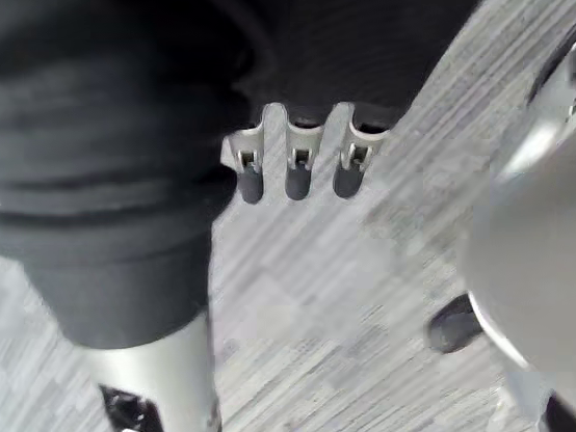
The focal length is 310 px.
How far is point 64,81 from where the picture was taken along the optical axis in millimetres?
39

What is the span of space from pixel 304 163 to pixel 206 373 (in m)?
0.14

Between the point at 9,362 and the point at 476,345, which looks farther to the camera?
the point at 9,362

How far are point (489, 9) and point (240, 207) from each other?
51.8 cm

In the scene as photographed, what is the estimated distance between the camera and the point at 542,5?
456mm

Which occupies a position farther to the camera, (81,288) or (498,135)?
(498,135)

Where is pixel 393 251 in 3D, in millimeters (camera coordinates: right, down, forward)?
(187, 63, 558)

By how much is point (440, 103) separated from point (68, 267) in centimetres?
57.0

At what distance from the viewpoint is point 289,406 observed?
666 mm

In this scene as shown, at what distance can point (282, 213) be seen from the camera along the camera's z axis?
62.7 cm

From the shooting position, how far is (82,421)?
92.8 cm

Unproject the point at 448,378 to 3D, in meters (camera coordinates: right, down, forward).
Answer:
(0.285, 0.288, 0.546)

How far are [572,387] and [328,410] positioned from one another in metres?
0.61

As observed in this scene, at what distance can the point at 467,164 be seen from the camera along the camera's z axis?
50.6 centimetres

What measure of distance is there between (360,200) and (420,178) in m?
0.10

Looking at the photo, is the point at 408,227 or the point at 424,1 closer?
the point at 424,1

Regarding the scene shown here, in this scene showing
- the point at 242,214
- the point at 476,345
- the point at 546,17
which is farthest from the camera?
the point at 242,214

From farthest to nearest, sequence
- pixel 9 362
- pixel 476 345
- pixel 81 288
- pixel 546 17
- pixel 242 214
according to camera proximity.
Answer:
pixel 9 362
pixel 242 214
pixel 476 345
pixel 546 17
pixel 81 288

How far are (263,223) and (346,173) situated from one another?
0.47 m

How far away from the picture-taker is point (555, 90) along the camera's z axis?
0.562 ft

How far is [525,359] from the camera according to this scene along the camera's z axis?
14.6 centimetres

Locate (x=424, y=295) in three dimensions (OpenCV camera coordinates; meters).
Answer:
(0.239, 0.139, 0.546)

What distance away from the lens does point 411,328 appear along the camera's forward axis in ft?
1.84
